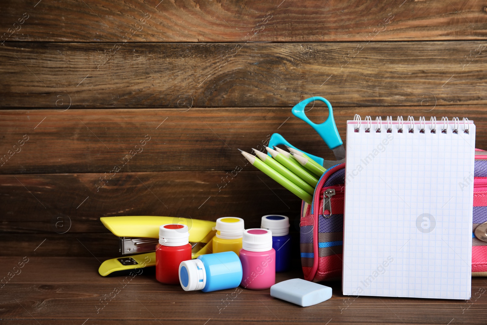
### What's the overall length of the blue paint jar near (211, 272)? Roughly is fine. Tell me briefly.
Around 5 centimetres long.

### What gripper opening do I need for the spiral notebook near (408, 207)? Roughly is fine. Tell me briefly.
It measures about 10 centimetres.

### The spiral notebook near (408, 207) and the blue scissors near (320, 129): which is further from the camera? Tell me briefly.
The blue scissors.

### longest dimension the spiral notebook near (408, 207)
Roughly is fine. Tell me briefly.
Probably 14 centimetres.

